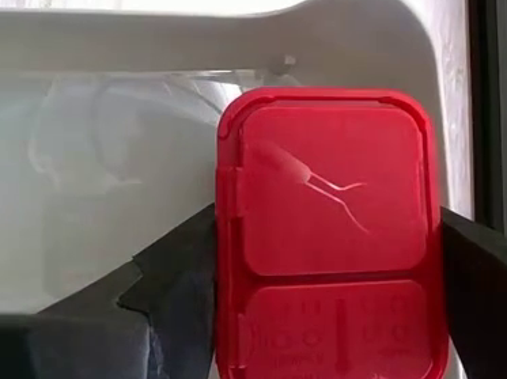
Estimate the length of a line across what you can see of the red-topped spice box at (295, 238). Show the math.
Actual size ≈ 4.5 cm
Edges: (218, 239), (439, 237)
Apparent size = √((439 - 218)² + (239 - 237)²) = 221 px
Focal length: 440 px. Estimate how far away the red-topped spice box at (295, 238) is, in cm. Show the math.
Distance = focal length · actual size / apparent size = 440 · 4.5 / 221 = 9.0 cm
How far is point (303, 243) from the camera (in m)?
0.087
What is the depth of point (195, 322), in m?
0.082
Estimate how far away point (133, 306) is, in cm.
6.0
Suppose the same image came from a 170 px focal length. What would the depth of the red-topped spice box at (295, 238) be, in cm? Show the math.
Distance = focal length · actual size / apparent size = 170 · 4.5 / 221 = 3.5 cm
